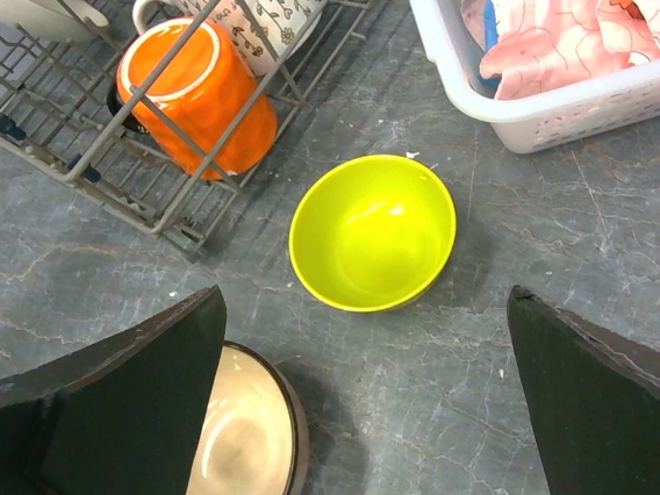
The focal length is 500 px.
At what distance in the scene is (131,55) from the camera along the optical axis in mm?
349

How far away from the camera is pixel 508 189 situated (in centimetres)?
36.1

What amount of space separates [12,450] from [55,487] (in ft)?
0.041

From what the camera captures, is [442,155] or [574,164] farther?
[442,155]

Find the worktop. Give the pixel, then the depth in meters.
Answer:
(601, 263), 0.318 meters

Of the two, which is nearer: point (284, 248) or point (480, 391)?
point (480, 391)

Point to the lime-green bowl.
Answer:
(372,231)

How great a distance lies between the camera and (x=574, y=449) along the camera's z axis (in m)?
0.098

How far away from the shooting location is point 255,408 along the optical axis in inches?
13.57

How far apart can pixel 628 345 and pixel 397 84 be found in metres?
0.378

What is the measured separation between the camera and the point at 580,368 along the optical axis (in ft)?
0.312

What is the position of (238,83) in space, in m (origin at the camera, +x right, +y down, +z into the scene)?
(-0.060, -0.110, 0.340)

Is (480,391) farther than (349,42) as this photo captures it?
No

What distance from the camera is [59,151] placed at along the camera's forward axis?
0.552 metres

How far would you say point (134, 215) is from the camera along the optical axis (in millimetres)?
341

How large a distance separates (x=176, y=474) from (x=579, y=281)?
28.6 centimetres

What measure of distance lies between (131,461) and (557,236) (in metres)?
0.312

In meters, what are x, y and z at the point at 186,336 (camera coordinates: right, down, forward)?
(-0.033, 0.021, 0.121)

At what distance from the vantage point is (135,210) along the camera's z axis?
367 millimetres
